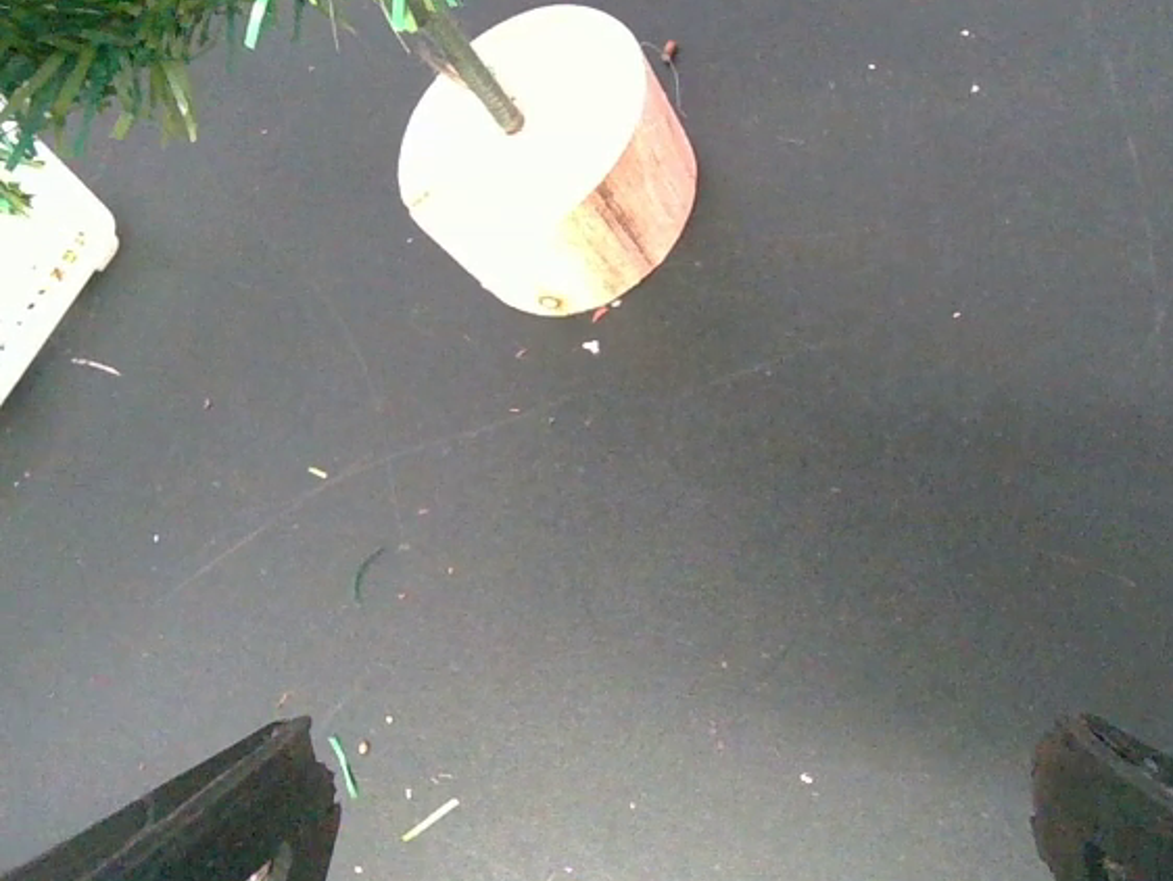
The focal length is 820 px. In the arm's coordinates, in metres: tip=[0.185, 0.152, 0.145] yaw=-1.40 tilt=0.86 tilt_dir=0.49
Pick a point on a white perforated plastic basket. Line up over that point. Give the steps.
White perforated plastic basket: pixel (53, 249)
Where the gripper would land: (857, 768)
Error right in the picture ≈ -0.365 m
Error up in the picture ≈ 0.237 m
Picture right, in the arm's axes = (cos(yaw), sin(yaw)) = (cos(-1.40), sin(-1.40)) = (0.170, -0.985)
Picture up, in the arm's axes = (-sin(yaw), cos(yaw)) = (0.985, 0.170)
Move = error right · picture right + error up · picture up = -0.365 · (0.170, -0.985) + 0.237 · (0.985, 0.170) = (0.171, 0.400) m
Target = tip + move = (0.185, 0.152) + (0.171, 0.400) = (0.356, 0.552) m
Distance to move = √(0.171² + 0.400²) = 0.435 m
Lined up before moving (within 0.02 m)? 0.435 ≥ 0.02, so no
